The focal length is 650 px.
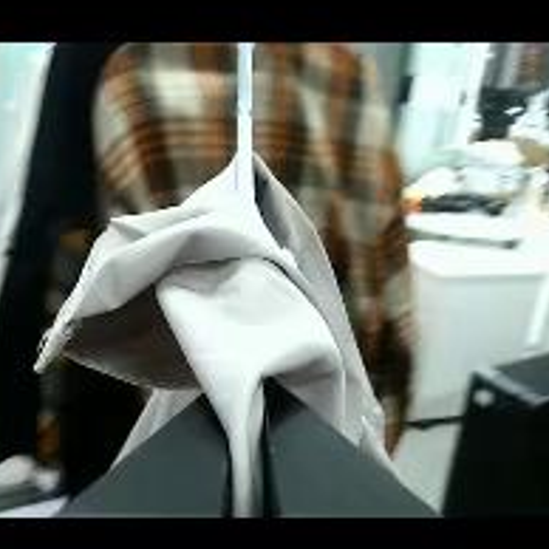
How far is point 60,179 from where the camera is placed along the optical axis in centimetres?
78.4

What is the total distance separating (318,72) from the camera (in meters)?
0.912

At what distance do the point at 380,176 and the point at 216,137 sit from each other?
30.0 cm

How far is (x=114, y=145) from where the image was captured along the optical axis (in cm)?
76.2

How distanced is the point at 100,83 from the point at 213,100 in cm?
13.4

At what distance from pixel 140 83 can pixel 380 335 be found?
0.561m

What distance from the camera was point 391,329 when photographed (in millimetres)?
1098

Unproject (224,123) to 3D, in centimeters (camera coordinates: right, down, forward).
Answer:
(-6.0, -18.3, 79.8)

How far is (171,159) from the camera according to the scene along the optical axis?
0.766 meters

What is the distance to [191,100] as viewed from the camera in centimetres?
78.2

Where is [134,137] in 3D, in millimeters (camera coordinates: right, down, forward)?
(-163, -159, 758)

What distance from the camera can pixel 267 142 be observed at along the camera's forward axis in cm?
87.9

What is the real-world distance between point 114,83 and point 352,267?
17.03 inches

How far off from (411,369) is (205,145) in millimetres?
573

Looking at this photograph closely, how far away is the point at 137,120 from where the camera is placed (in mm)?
760

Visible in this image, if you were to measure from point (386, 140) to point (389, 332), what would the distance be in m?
0.319

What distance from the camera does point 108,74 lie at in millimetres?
770

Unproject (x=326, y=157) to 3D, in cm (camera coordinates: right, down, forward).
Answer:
(7.3, -16.5, 93.0)
